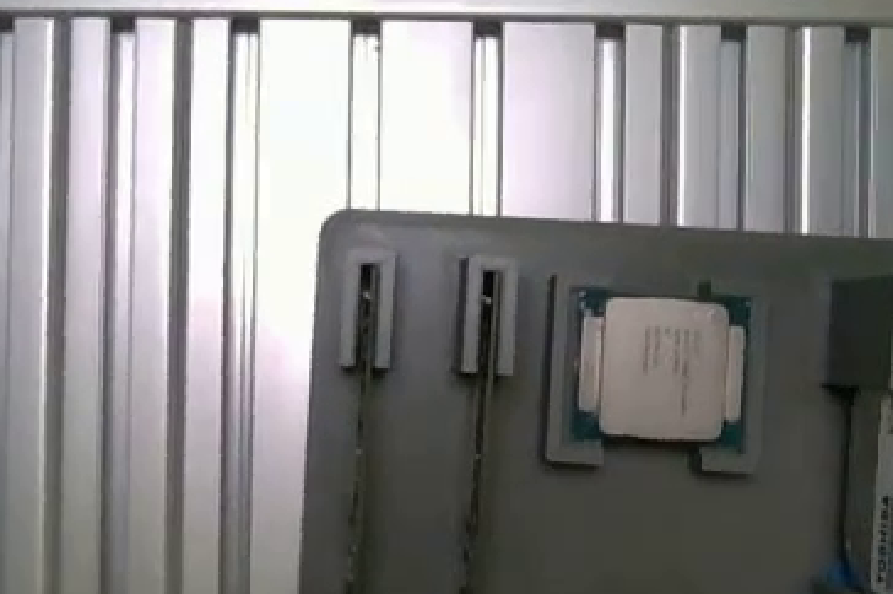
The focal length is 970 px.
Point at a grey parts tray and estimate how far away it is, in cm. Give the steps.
Pixel: (646, 570)
Edges: (306, 500), (837, 532)
Span in pixels = √((837 − 306)² + (532 − 500)²) = 532 px
Physical span ≈ 16.7 cm
Distance = focal length × physical span / span in pixels = 970 × 16.7 / 532 = 30.4 cm
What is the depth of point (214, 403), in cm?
31.3
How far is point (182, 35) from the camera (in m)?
0.319
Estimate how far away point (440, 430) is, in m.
0.304
